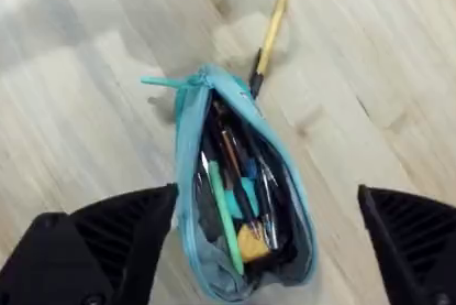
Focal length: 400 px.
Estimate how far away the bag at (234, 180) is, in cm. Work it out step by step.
True span ≈ 21.8 cm
Opposite edges: (206, 64), (260, 285)
Span in pixels = sqrt((260 - 206)^2 + (285 - 64)^2) = 228 px
Distance = focal length * true span / span in pixels = 400 * 21.8 / 228 = 38.2 cm
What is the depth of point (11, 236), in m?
0.382
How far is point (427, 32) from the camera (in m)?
0.519
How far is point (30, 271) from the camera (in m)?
0.123
